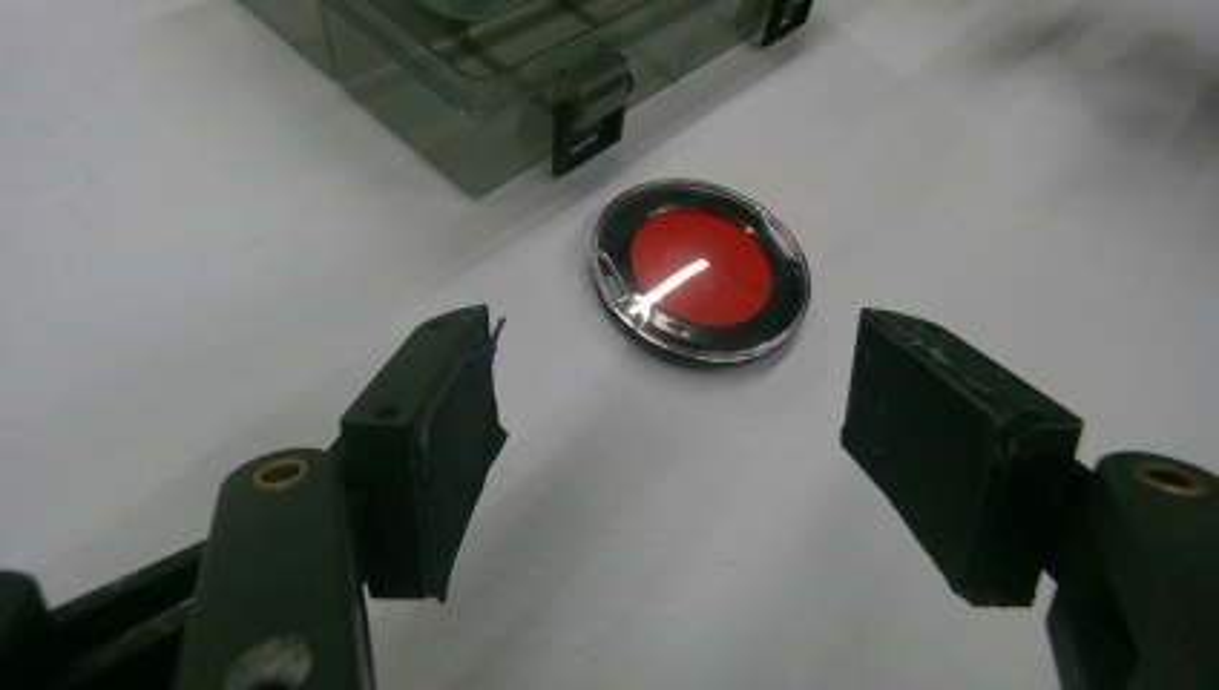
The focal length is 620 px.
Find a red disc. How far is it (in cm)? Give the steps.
Position in the image: (700, 265)
Endpoints: (635, 236), (767, 301)
Size in pixels = √((767 - 635)² + (301 - 236)²) = 147 px
Actual size ≈ 4.0 cm
Depth = focal length · actual size / size in pixels = 620 · 4.0 / 147 = 16.9 cm
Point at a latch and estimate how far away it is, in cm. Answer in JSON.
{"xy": [593, 84], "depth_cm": 16.7}
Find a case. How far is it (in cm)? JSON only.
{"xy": [501, 79], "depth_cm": 14.9}
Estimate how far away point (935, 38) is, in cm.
27.6
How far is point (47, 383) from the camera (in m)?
0.134
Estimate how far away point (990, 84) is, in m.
0.263
